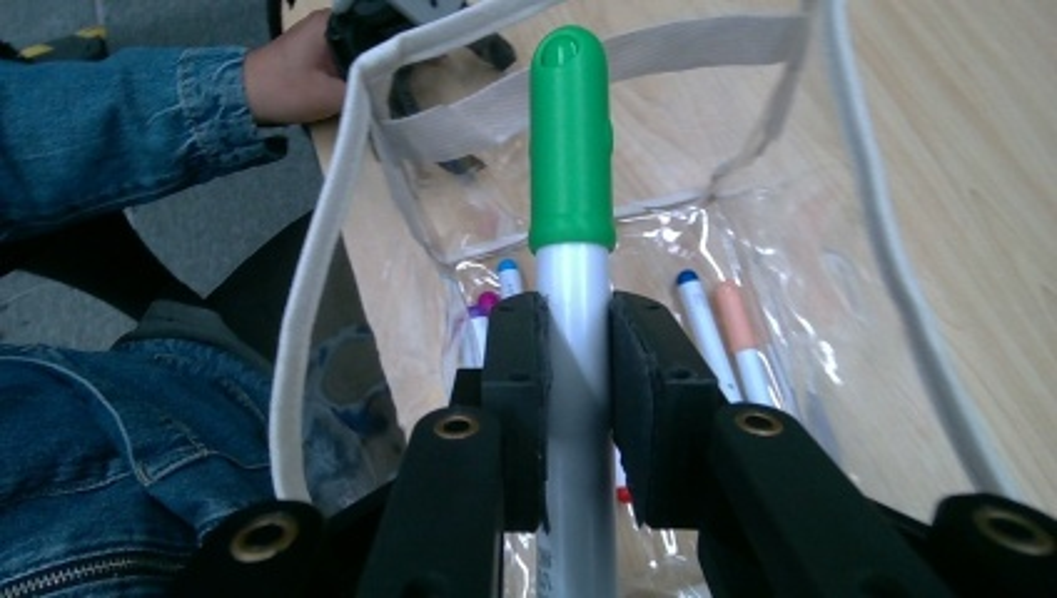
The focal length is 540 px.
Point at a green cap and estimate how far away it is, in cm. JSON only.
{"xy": [569, 140], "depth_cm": 11.8}
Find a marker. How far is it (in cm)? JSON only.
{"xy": [691, 290], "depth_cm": 34.7}
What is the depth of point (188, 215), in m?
1.122
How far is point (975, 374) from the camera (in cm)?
33.1
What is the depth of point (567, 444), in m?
0.098
